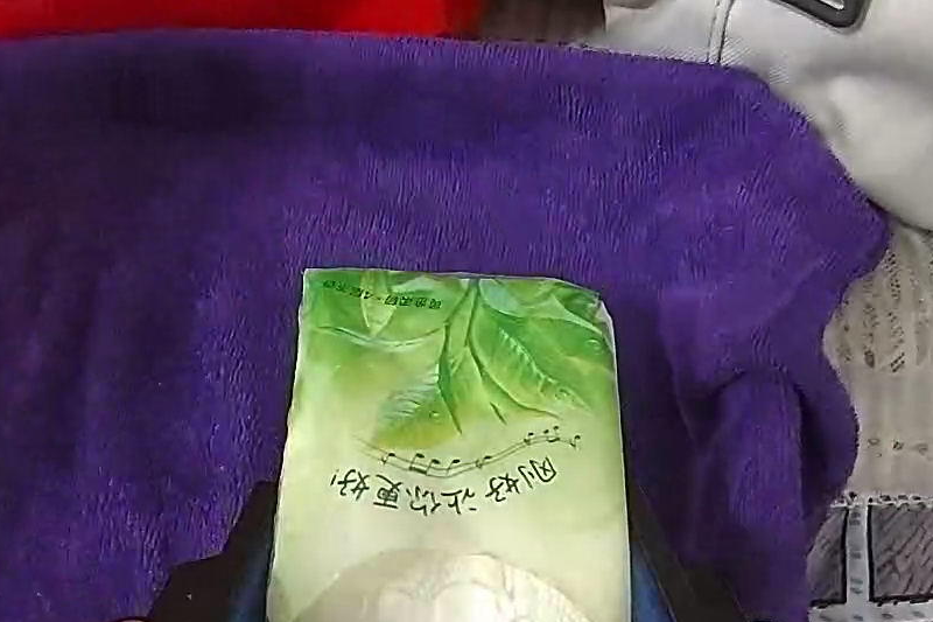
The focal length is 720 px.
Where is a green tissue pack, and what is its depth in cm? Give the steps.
Position in the image: (453, 494)
Endpoints: (277, 502), (629, 521)
Size in pixels = √((629 − 277)² + (521 − 502)²) = 353 px
True size ≈ 4.8 cm
Depth = focal length × true size / size in pixels = 720 × 4.8 / 353 = 9.8 cm
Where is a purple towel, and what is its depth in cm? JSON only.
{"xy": [85, 342], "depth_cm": 17.6}
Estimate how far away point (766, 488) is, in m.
0.115
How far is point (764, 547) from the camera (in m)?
0.110
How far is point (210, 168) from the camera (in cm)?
19.7
